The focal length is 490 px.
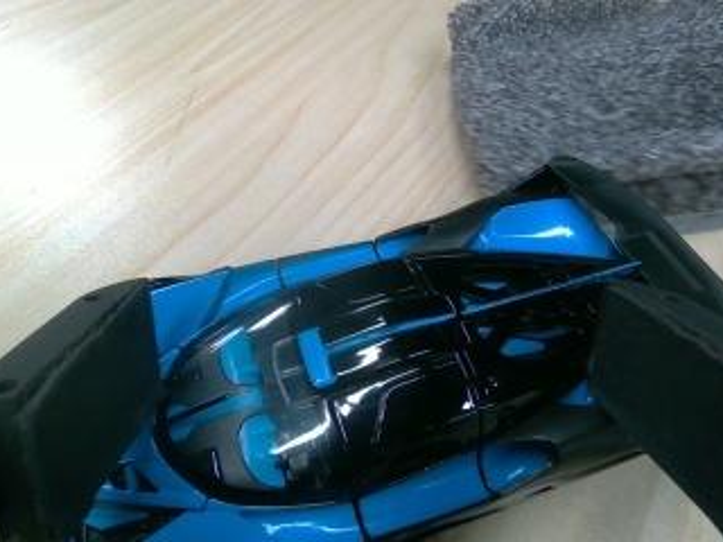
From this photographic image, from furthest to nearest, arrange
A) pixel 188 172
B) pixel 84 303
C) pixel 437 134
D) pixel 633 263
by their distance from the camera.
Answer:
pixel 437 134
pixel 188 172
pixel 633 263
pixel 84 303

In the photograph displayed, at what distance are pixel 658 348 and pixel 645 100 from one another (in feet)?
0.360

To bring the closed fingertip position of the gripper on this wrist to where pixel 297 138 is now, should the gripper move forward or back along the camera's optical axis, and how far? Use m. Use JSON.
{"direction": "forward", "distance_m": 0.059}

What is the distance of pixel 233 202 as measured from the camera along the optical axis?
0.154 m

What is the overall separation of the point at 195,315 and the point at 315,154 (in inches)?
3.31

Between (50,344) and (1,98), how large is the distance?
0.159 metres

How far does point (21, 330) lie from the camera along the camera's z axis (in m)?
0.122

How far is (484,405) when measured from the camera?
3.60 inches

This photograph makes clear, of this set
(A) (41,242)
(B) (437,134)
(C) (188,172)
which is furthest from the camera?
(B) (437,134)

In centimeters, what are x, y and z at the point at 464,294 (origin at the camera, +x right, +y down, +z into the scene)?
(2.1, 0.5, 10.2)

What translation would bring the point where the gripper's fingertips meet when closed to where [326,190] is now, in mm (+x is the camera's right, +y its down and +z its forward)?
(-13, -34, 46)

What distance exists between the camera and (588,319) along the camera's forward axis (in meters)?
0.106

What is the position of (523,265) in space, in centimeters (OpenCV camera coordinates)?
(3.6, -0.1, 11.2)

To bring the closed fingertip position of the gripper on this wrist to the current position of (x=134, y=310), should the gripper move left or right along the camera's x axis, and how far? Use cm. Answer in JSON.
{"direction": "left", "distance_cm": 3.9}

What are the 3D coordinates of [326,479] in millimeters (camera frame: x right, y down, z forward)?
(-6, 37, 86)

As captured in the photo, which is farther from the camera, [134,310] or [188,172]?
[188,172]

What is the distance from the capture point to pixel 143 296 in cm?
8.2

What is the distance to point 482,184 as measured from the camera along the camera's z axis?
0.530ft

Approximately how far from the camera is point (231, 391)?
9.4cm

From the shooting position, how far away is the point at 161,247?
0.141m

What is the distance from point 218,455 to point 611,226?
10.2 cm

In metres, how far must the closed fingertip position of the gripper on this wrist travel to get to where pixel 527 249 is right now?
0.040

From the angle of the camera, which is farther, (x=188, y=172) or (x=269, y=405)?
(x=188, y=172)

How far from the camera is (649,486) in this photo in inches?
4.61

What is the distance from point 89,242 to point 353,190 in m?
0.083

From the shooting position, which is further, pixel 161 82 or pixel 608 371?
pixel 161 82

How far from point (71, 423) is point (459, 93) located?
0.153 meters
